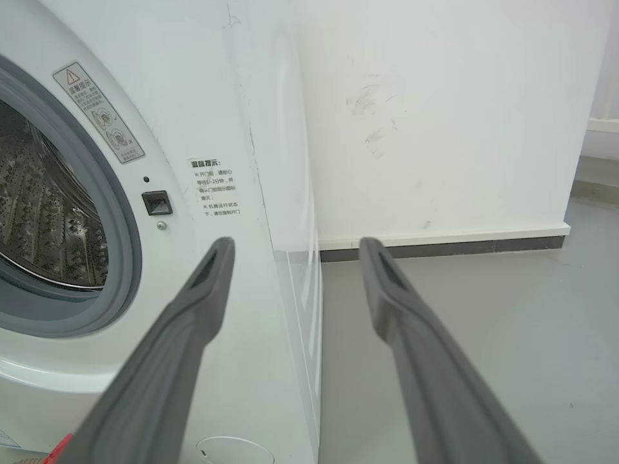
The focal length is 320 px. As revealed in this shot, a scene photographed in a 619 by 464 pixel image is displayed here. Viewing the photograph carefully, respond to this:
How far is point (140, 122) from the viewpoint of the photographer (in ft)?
0.785

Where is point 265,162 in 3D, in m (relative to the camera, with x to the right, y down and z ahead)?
(-0.036, -0.057, 0.260)

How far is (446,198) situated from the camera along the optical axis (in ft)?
2.871

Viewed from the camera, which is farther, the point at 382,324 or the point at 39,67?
the point at 39,67

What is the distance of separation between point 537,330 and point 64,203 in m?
1.071

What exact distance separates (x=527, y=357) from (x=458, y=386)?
0.737m

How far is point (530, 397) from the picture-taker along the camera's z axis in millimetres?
570

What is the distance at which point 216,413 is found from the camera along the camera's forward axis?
0.403m

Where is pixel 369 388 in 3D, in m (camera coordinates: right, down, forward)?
(0.116, 0.303, 0.625)

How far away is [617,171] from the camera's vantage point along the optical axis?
3.872 feet

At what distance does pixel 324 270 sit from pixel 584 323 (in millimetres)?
617

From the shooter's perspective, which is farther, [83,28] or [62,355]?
[62,355]

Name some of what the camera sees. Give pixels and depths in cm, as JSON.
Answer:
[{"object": "dark skirting strip", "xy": [442, 248], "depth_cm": 94.2}, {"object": "perforated steel drum", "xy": [23, 187], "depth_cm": 60.0}, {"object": "white wall", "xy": [429, 116], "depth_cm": 78.7}]

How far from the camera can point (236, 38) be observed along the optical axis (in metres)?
0.200

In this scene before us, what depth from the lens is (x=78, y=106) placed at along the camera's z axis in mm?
237

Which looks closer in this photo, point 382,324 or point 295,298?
point 382,324

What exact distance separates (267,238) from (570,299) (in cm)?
82.7

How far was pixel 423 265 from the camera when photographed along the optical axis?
0.932 meters
